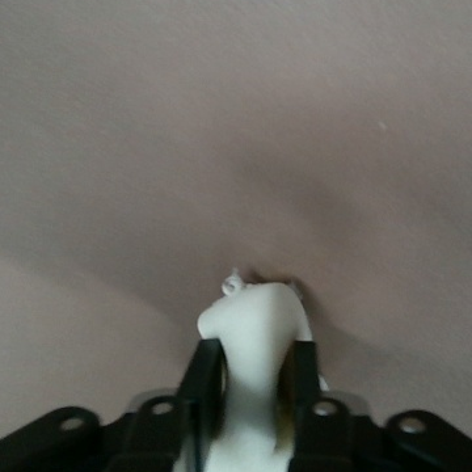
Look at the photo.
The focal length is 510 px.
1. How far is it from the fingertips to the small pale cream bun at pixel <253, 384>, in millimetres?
About 24 mm.
